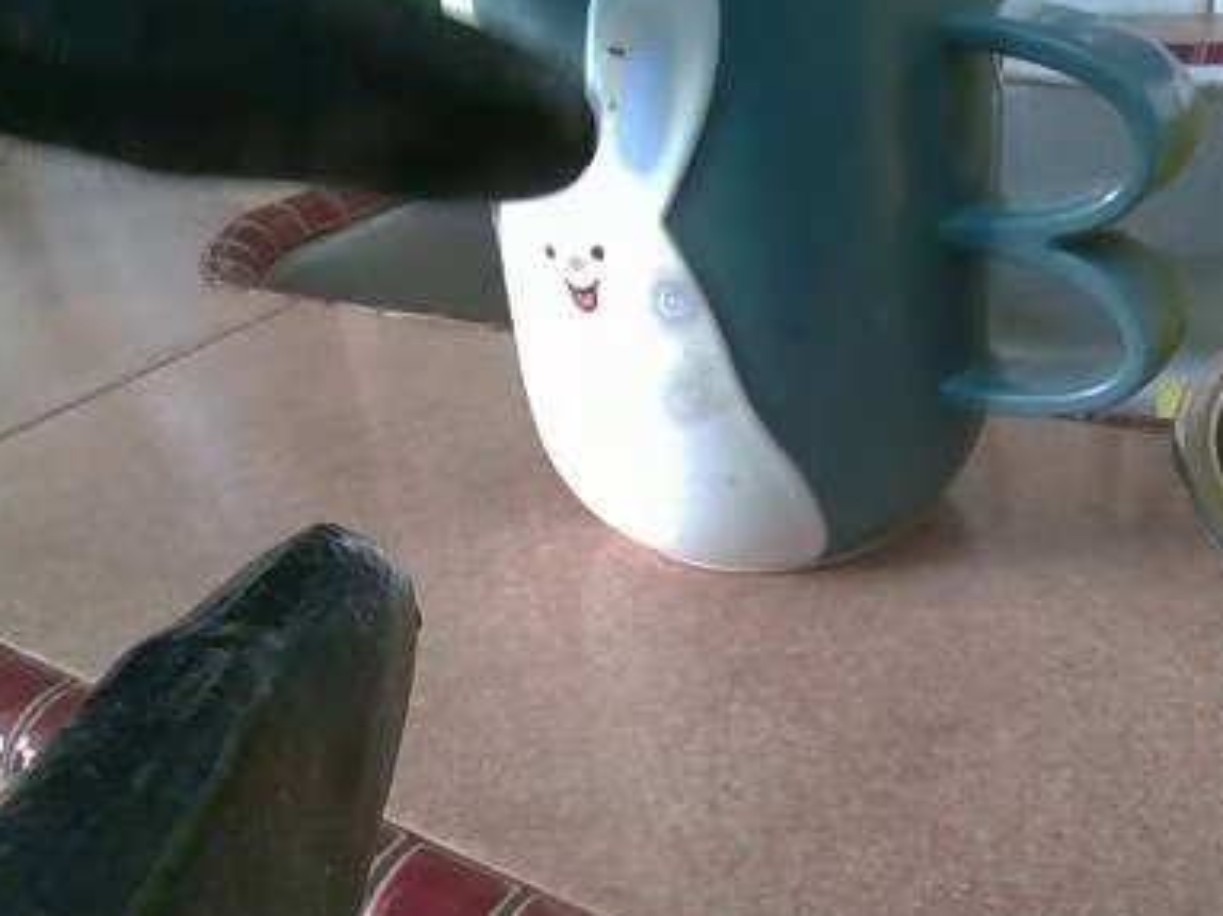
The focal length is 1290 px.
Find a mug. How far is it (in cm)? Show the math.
Location: (758, 365)
Edge pixels: (504, 273), (1192, 131)
Span in pixels = sqrt((1192 - 504)**2 + (273 - 131)**2) = 703 px
Actual span ~ 9.6 cm
Distance = focal length * actual span / span in pixels = 1290 * 9.6 / 703 = 17.6 cm
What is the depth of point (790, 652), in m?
0.194
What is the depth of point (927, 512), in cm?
22.4
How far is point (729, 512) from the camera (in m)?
0.197
